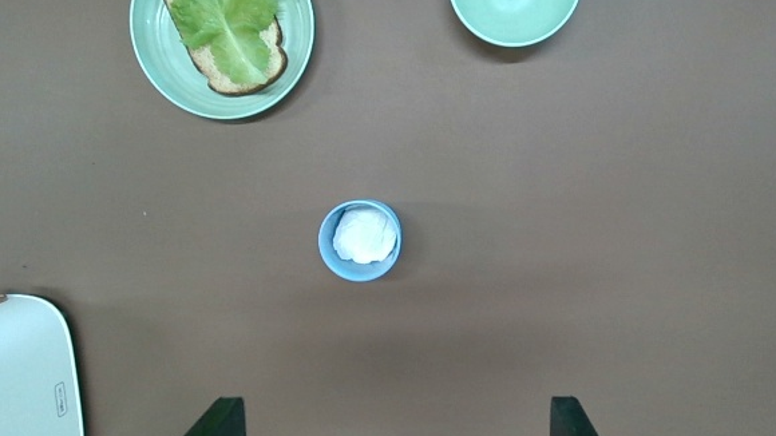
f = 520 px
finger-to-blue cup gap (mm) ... 395
